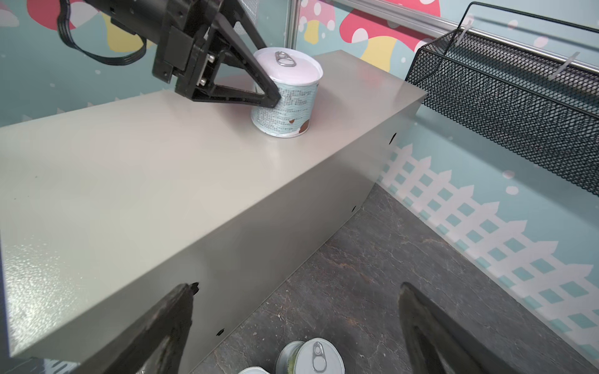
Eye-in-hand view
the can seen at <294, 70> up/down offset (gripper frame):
up by 8 cm
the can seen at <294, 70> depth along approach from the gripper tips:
17 cm
